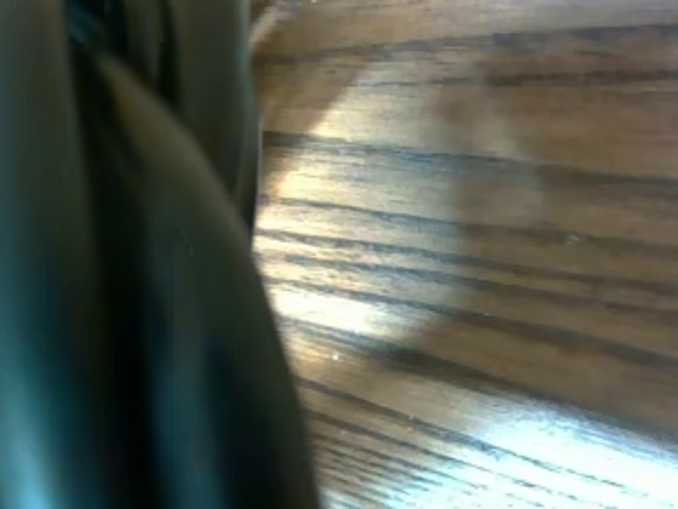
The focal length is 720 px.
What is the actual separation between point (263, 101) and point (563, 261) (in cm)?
5.0

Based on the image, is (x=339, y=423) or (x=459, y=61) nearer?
(x=459, y=61)

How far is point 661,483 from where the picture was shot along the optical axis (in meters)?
0.103

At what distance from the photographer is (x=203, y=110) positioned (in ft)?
0.297

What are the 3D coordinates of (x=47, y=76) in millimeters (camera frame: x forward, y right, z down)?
(60, -25, -16)

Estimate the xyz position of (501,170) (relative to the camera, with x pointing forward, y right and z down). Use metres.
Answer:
(0.103, 0.021, -0.011)

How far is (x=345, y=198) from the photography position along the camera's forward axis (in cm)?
11.4

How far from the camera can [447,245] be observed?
0.109 metres

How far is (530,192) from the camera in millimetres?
102

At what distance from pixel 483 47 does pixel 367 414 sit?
58 millimetres

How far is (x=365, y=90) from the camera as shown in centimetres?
10.9

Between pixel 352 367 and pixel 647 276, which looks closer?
pixel 647 276

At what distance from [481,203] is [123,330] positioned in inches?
2.49

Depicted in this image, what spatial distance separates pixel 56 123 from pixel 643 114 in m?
0.069

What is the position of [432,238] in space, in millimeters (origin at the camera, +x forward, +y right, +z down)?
(110, 13, -2)

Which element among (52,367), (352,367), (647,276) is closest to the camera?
(52,367)

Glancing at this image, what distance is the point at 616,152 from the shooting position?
0.097 meters

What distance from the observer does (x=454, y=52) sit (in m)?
0.102

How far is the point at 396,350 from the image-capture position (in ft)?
0.381

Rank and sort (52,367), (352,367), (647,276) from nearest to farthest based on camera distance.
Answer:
(52,367) < (647,276) < (352,367)

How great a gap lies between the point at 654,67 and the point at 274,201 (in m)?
0.055

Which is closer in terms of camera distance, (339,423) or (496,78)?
(496,78)
